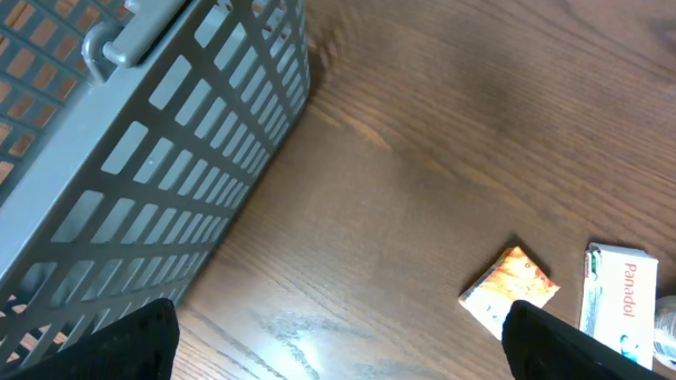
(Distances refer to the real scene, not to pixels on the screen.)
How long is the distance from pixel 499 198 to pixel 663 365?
0.21 m

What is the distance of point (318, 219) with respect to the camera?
0.39 meters

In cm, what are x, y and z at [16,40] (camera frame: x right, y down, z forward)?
(-28.2, -13.1, 31.4)

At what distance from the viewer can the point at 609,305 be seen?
0.33m

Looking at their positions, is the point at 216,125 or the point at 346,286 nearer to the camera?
the point at 216,125

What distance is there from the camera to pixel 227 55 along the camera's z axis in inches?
7.74

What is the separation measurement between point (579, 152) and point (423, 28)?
0.22 m

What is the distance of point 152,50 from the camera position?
0.13 m

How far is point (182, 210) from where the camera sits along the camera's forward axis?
0.817 feet

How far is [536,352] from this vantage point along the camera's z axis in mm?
80

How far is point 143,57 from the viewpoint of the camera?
0.13 metres

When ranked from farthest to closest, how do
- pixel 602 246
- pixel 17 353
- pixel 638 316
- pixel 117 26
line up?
pixel 602 246, pixel 638 316, pixel 17 353, pixel 117 26

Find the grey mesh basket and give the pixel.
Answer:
(146, 159)

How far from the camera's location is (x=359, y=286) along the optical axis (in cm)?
37.1

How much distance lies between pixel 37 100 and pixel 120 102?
324 mm

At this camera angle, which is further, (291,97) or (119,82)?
(291,97)

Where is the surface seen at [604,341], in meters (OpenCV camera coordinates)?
(0.240, 0.137, 0.321)

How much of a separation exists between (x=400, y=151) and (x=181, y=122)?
0.25m
